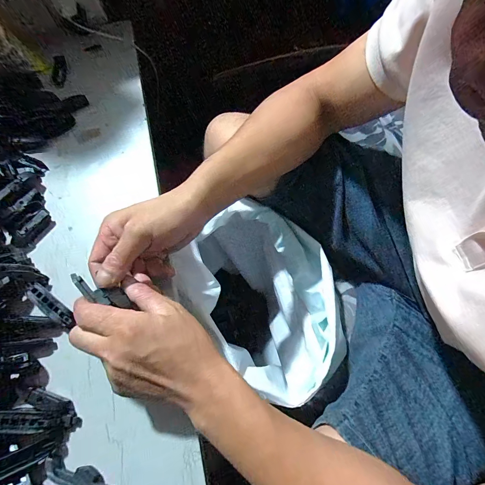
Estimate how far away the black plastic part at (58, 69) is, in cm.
46.3
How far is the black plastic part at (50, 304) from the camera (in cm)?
31.6
